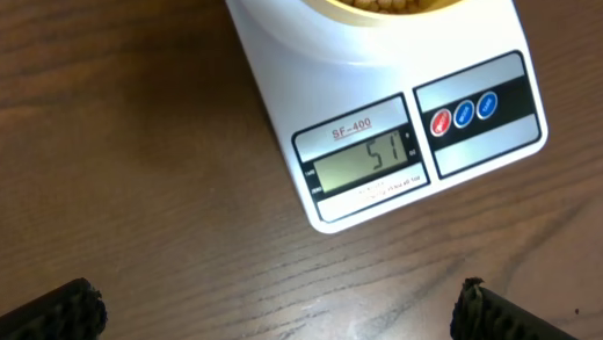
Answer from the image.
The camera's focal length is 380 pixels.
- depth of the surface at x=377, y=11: 18.3 cm
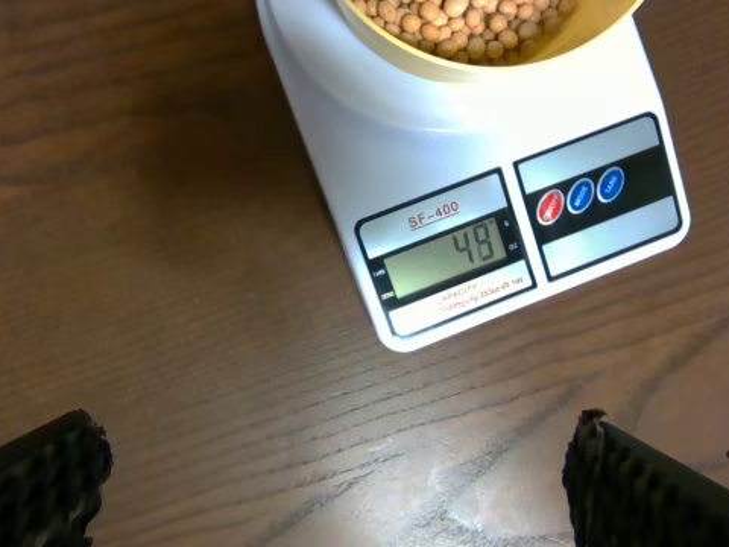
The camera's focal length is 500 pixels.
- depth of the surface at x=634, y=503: 8.1 cm
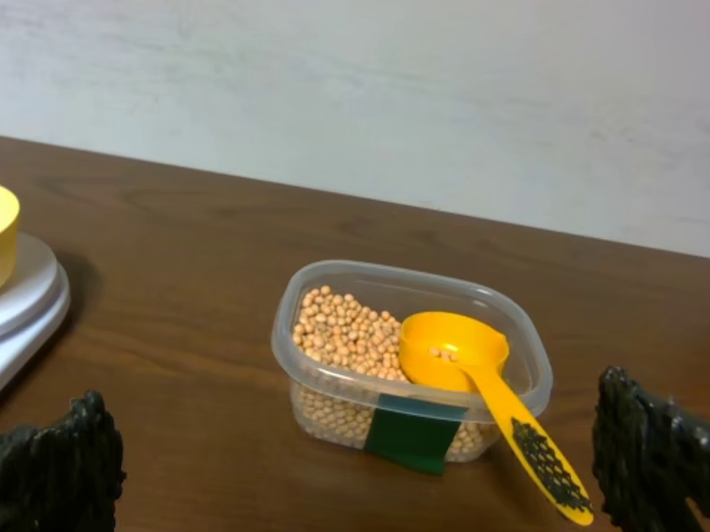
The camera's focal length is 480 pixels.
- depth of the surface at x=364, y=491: 26.9 cm
